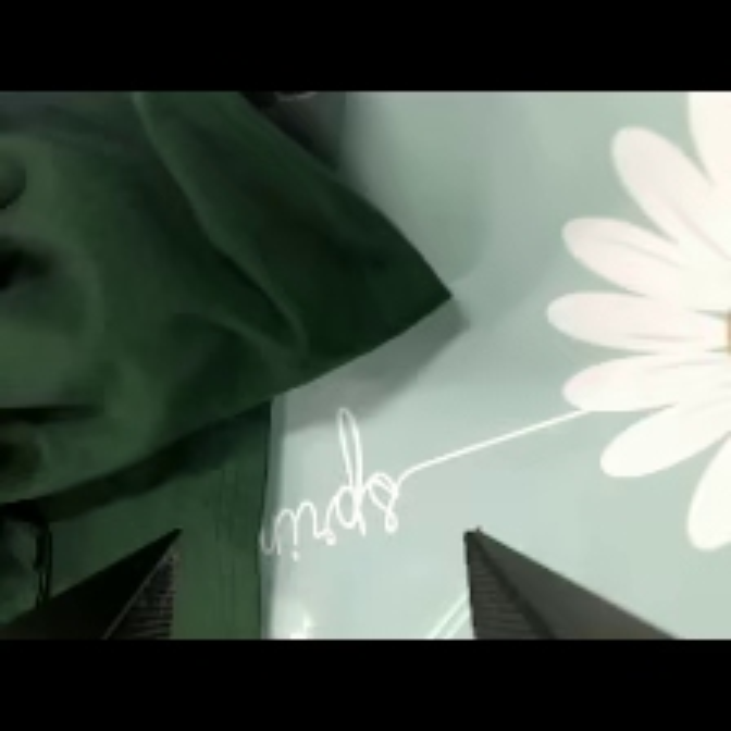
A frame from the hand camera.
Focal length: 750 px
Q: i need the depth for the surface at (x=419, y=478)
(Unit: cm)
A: roughly 25 cm
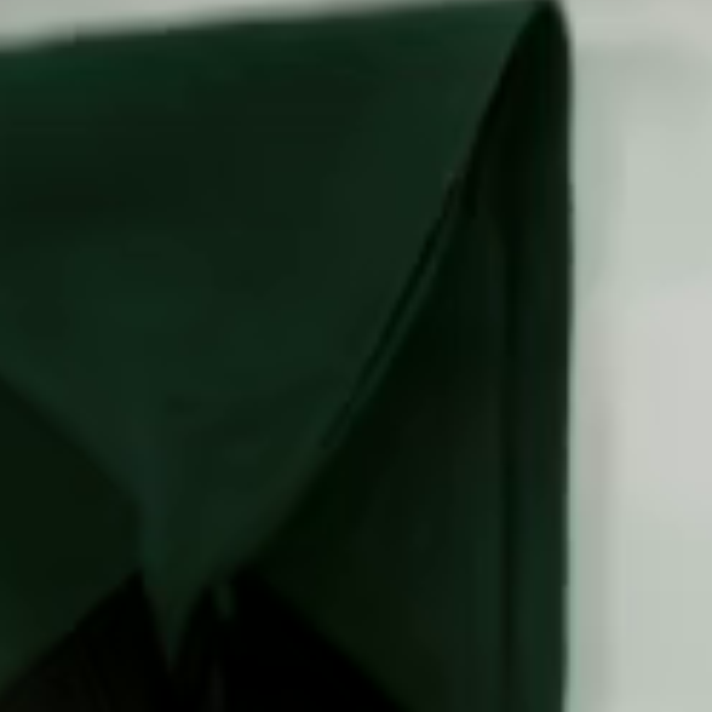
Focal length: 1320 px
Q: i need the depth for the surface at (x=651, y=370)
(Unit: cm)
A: roughly 23 cm
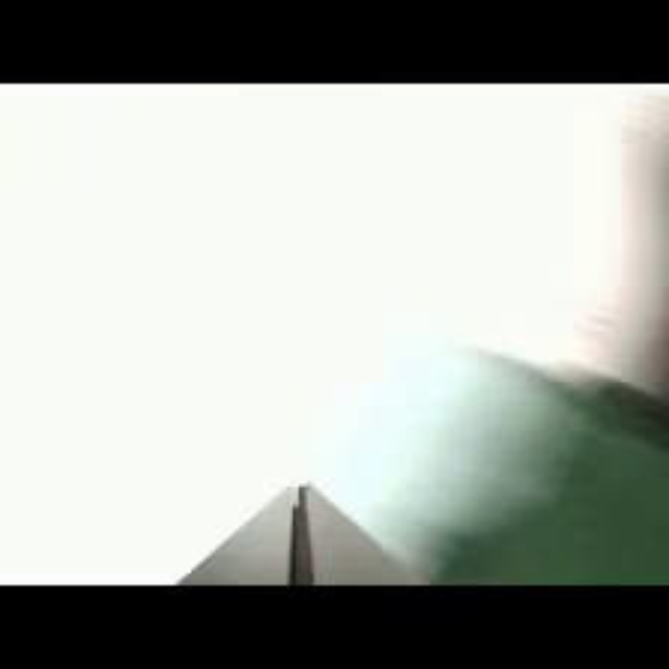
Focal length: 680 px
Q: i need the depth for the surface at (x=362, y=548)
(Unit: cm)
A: roughly 15 cm
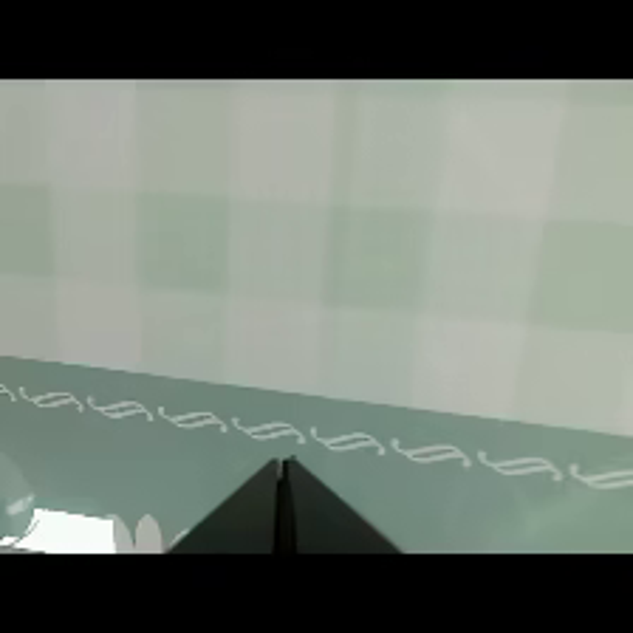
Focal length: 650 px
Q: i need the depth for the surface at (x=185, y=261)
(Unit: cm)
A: roughly 28 cm
